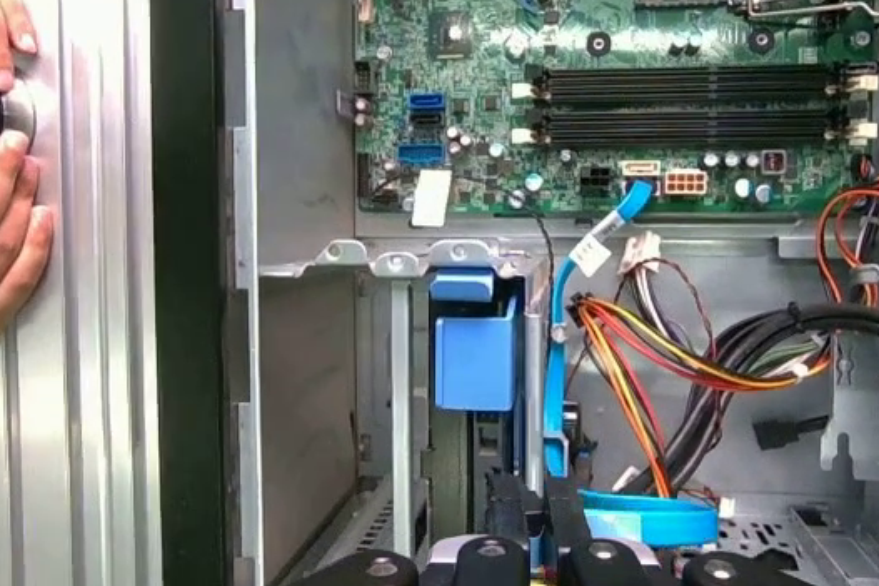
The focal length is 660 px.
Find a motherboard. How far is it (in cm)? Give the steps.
Location: (592, 17)
Edges: (356, 30), (876, 30)
Size in pixels = 876 - 356 = 520 px
Actual size ≈ 24.8 cm
Depth = focal length · actual size / size in pixels = 660 · 24.8 / 520 = 31.5 cm
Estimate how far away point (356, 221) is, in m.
0.34
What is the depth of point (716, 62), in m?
0.31
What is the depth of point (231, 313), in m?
0.18
